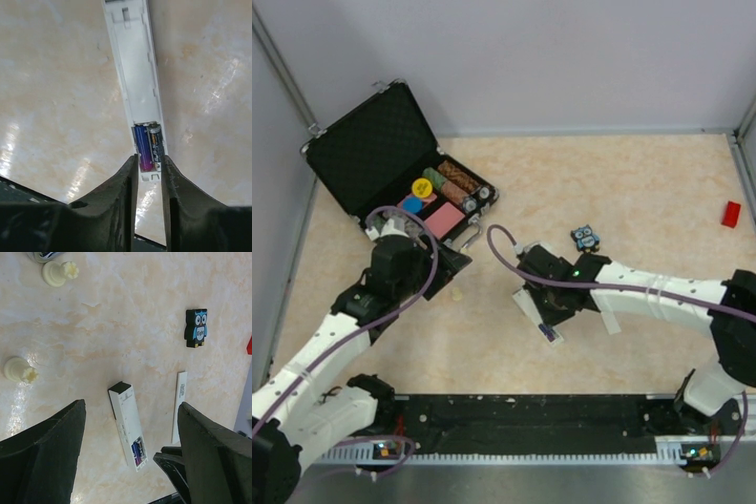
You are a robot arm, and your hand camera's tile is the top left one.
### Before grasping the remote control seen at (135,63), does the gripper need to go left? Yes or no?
yes

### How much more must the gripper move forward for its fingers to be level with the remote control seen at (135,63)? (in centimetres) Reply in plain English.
5.9 cm ahead.

